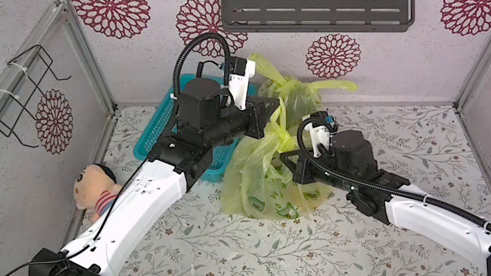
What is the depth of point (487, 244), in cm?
47.6
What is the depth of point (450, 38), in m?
1.09
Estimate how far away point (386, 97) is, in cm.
128.7
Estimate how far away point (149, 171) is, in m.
0.54
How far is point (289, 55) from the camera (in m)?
1.14
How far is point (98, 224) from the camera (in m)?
0.47
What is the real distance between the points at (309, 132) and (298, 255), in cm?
33.7
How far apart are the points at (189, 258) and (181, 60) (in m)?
0.55
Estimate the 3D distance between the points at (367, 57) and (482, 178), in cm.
48.7
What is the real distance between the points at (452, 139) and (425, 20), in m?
0.38
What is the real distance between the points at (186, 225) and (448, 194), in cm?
71.9
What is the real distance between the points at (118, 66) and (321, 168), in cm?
79.3
